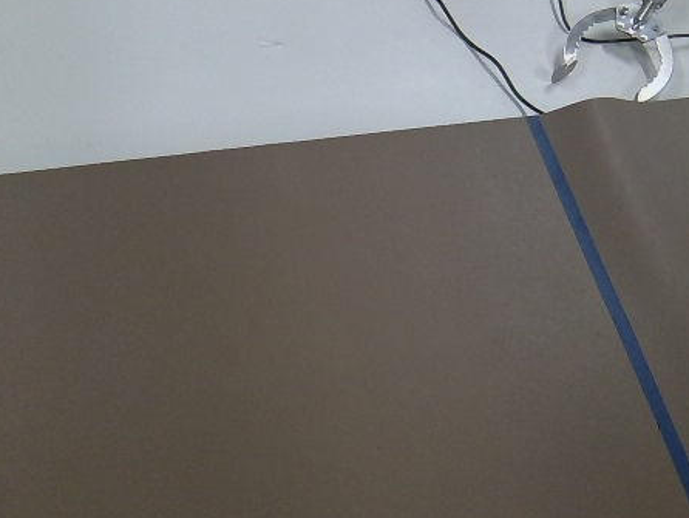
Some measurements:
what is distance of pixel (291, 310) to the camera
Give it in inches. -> ~16.9 inches.
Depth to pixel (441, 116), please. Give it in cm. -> ~65.7 centimetres.
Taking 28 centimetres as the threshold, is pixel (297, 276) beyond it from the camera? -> Yes.
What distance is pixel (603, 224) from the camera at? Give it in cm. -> ~48.4 centimetres.
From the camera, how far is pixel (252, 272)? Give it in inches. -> ~17.3 inches.
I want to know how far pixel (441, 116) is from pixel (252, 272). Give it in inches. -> ~11.6 inches.
